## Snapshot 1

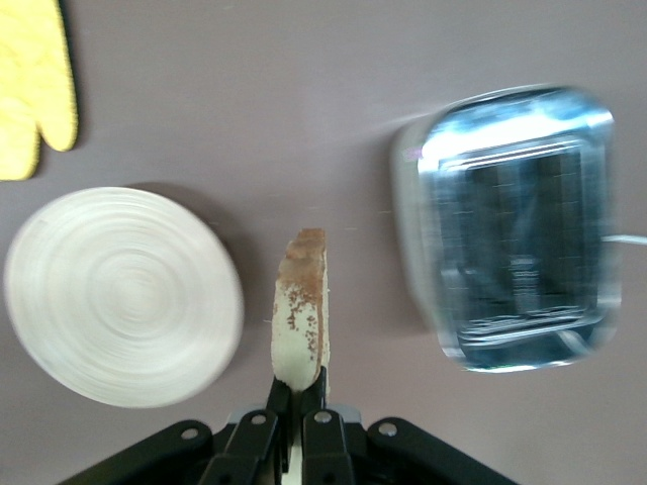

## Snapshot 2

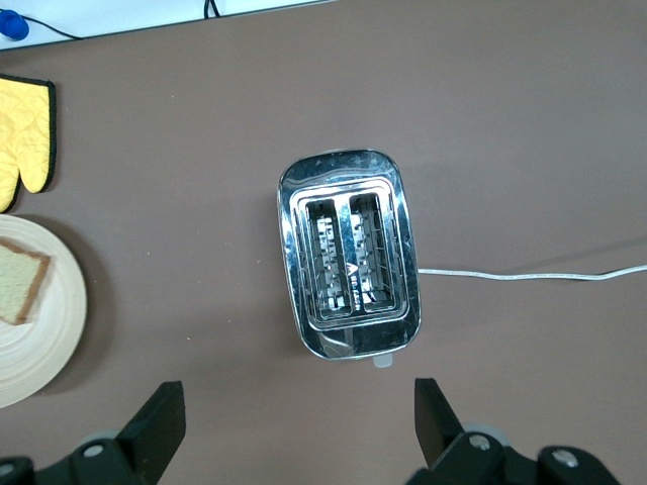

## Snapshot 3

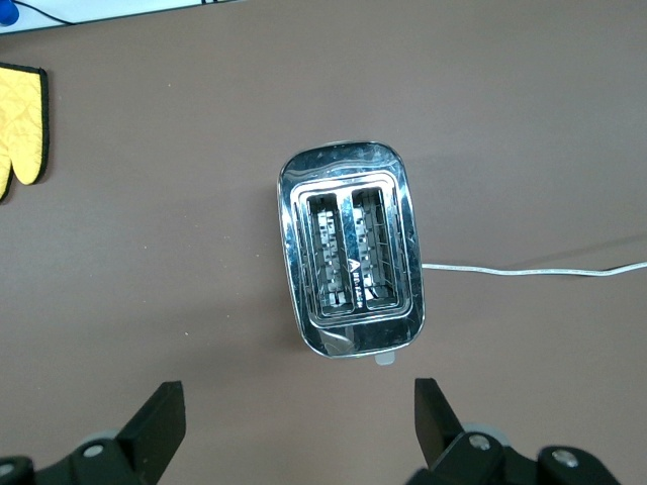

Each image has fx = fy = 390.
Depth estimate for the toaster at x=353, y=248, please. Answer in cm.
44.7
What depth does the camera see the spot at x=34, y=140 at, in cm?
60.5
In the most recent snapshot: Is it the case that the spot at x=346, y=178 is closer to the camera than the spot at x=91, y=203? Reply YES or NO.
YES.
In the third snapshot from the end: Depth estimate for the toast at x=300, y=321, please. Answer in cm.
14.0
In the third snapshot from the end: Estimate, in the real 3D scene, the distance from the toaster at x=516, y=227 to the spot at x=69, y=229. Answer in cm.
52.0
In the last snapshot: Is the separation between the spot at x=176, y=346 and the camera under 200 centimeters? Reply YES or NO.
YES.
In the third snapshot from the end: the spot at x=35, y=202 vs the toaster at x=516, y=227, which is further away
spot at x=35, y=202
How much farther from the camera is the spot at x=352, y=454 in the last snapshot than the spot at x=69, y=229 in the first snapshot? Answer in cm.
14.3
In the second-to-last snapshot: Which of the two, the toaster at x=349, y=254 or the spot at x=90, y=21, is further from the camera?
spot at x=90, y=21
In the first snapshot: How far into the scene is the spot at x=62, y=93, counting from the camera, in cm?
46.9
